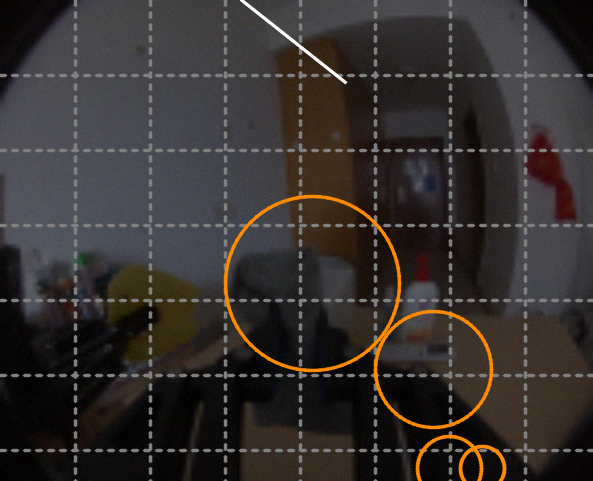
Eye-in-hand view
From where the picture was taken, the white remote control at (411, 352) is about 0.37 m away.
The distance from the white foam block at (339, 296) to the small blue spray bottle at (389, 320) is 0.17 m.
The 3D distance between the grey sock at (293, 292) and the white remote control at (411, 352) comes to 0.40 m.
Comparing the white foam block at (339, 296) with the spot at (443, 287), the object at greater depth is the spot at (443, 287).
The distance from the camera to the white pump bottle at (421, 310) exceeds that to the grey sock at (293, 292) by 0.29 m.
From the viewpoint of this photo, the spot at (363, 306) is 2.00 m away.
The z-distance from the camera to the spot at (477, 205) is 2.11 m.
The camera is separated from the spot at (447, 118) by 2.82 m.
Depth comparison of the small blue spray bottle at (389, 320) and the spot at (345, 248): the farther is the spot at (345, 248).
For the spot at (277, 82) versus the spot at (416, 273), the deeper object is the spot at (416, 273).
